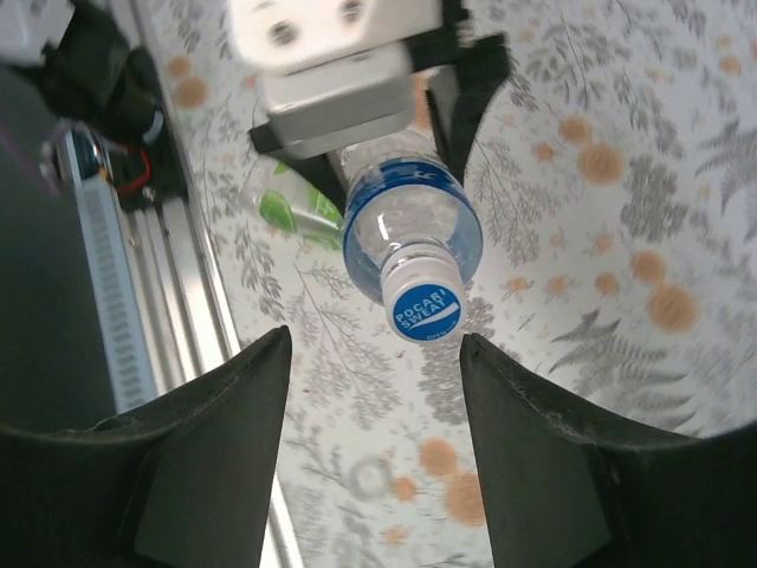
side-to-side offset of the white cap from fingertips
(in centimeters) Right: 1.6 centimetres
Would the white cap remain out ahead of the end effector after it moves 4 centimetres forward? (Y/N) N
